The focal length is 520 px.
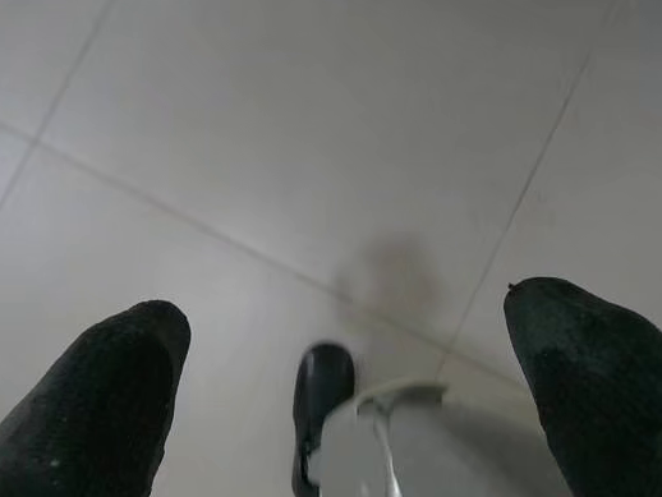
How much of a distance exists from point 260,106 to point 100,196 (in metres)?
0.220

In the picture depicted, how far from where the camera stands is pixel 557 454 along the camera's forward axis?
8.6 centimetres

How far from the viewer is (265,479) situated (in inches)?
23.81

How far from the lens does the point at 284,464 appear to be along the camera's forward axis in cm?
60.7

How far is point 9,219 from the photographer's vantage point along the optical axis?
1.983 feet

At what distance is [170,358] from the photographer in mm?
88

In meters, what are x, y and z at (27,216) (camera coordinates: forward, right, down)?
(0.606, -0.361, -0.038)

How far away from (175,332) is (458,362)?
578mm

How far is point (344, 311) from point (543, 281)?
0.530 metres

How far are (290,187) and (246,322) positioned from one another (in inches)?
6.71

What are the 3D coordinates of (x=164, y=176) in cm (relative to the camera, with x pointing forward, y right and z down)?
(61.5, -19.9, -8.5)

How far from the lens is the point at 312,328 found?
618 mm

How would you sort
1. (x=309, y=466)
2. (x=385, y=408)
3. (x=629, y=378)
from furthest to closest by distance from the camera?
1. (x=309, y=466)
2. (x=385, y=408)
3. (x=629, y=378)

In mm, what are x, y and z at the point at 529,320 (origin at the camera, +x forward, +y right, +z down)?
(93, 35, 13)

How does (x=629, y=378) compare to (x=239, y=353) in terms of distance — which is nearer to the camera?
(x=629, y=378)

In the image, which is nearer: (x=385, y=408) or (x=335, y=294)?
(x=385, y=408)

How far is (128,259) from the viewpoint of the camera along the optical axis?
607mm

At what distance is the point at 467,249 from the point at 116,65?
48.9 cm

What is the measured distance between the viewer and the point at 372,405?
30.5 cm

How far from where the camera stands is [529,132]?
0.662 meters

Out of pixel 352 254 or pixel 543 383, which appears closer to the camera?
pixel 543 383

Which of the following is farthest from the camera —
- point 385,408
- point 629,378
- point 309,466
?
point 309,466

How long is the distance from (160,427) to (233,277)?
1.770ft
